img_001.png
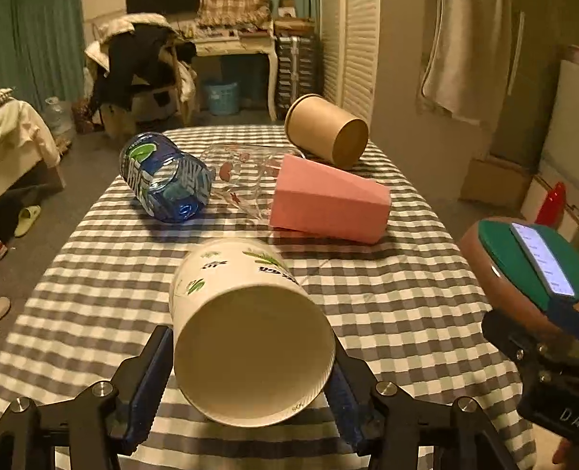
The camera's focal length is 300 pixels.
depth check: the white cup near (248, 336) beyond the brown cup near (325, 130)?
Nope.
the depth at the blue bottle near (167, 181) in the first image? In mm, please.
233
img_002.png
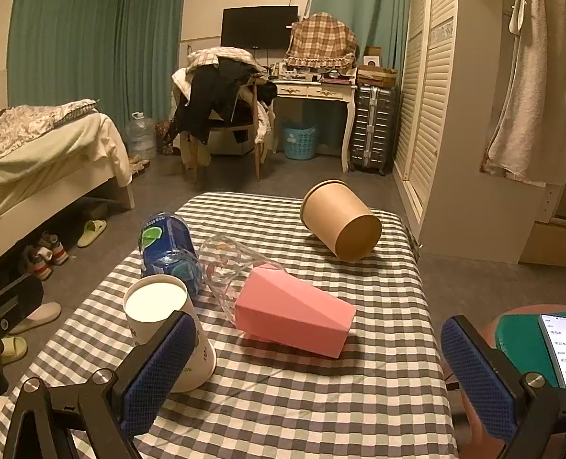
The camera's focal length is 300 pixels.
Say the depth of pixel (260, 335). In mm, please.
253
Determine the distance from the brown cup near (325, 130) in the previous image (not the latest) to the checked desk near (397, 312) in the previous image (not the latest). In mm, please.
247
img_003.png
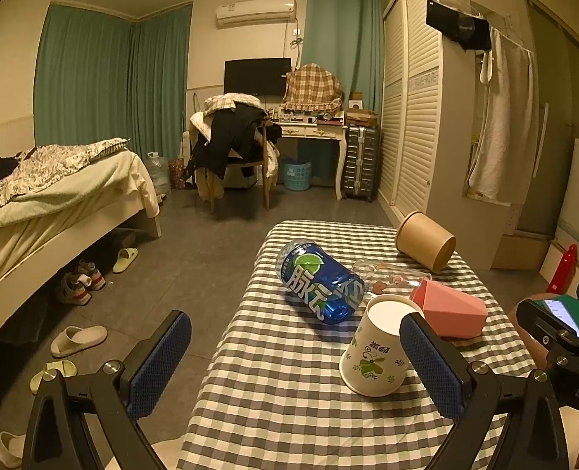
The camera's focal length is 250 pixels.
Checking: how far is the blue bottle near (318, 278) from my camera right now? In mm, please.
277
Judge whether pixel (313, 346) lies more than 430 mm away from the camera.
Nope.
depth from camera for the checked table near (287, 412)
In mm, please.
184
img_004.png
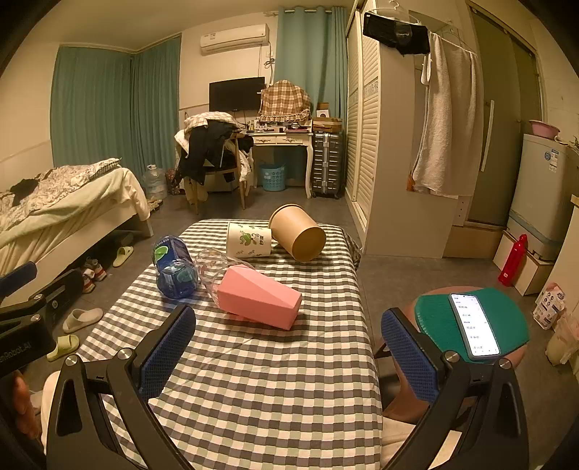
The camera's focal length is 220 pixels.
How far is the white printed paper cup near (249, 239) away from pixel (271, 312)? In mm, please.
173
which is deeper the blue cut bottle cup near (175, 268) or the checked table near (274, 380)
blue cut bottle cup
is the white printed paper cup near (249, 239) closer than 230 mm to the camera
Nope.
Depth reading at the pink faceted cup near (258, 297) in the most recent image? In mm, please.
257
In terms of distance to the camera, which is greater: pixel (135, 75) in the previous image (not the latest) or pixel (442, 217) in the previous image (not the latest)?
pixel (135, 75) in the previous image (not the latest)
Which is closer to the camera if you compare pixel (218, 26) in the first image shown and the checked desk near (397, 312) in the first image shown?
checked desk near (397, 312) in the first image shown
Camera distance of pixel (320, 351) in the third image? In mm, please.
253
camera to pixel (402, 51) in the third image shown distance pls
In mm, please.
1500
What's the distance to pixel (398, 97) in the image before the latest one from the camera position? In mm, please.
1789
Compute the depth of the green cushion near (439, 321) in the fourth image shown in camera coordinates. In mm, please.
317
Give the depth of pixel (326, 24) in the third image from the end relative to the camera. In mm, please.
2134
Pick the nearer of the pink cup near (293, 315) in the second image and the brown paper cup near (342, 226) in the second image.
pink cup
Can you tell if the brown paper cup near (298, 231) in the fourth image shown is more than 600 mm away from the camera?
Nope.
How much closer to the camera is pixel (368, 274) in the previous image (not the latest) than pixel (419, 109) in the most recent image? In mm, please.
617
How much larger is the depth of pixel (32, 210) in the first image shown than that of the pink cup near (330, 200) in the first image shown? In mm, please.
863
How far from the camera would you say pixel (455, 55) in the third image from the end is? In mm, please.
865
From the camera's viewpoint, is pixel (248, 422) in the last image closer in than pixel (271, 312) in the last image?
Yep.
